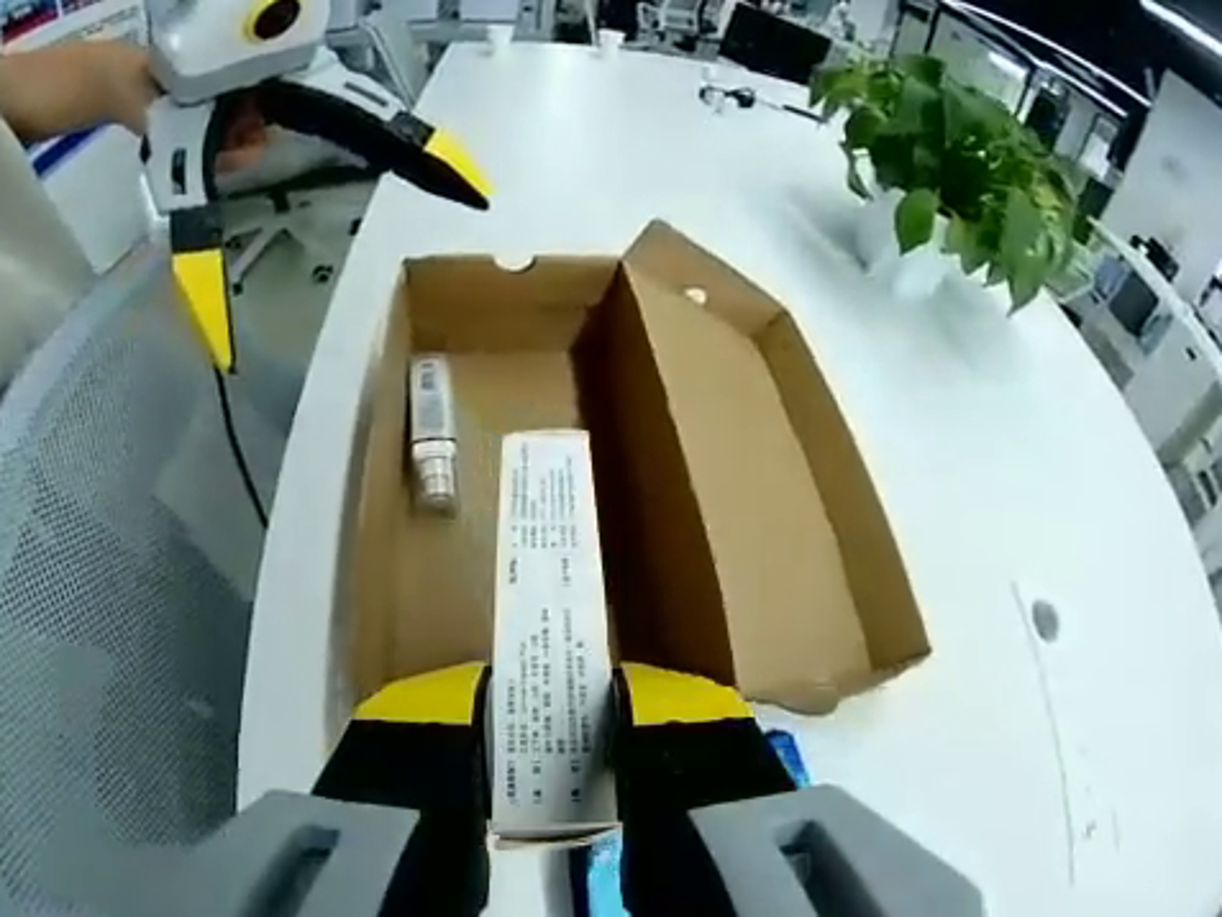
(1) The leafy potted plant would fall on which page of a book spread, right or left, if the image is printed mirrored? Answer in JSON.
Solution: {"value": "left"}
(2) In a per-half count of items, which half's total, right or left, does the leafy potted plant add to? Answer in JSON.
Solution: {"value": "right"}
